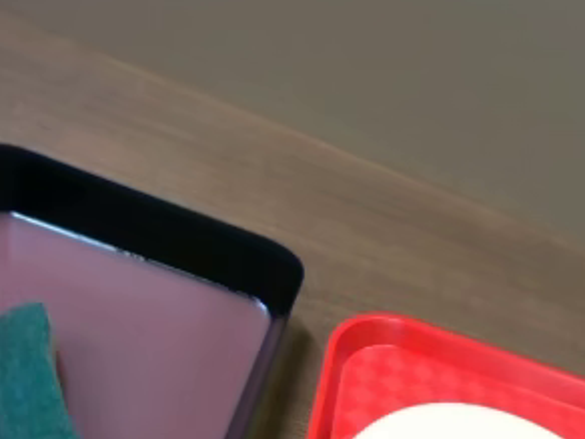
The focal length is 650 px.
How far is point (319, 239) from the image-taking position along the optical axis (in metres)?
0.469

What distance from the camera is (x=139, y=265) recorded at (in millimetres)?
385

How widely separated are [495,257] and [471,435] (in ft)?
0.765

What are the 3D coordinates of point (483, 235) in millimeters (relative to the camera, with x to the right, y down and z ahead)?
(167, 14, 553)

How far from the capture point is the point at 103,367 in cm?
31.7

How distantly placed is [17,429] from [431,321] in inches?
10.16

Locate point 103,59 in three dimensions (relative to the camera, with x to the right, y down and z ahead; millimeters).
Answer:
(-157, -136, 610)

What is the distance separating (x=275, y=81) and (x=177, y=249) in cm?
26.1

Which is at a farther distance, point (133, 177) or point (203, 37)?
point (203, 37)

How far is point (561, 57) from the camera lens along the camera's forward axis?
52.4 centimetres

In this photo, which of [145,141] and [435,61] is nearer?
[145,141]

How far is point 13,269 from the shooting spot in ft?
1.171

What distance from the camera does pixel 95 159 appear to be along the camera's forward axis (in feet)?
1.552

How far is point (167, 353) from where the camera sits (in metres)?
0.335

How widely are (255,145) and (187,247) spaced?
0.199 meters

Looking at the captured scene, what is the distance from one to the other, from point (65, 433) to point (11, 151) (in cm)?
18.2

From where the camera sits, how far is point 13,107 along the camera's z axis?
0.497m

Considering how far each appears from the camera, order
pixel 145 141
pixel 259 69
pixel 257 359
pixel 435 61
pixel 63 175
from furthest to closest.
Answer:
pixel 259 69 > pixel 435 61 > pixel 145 141 > pixel 63 175 > pixel 257 359

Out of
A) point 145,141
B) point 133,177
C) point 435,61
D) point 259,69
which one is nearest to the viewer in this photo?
point 133,177

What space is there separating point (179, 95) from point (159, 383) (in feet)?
1.097

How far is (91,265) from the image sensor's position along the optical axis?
375 mm

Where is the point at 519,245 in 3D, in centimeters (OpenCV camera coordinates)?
(20.2, 2.2, 55.4)

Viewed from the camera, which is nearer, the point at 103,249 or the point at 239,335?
the point at 239,335
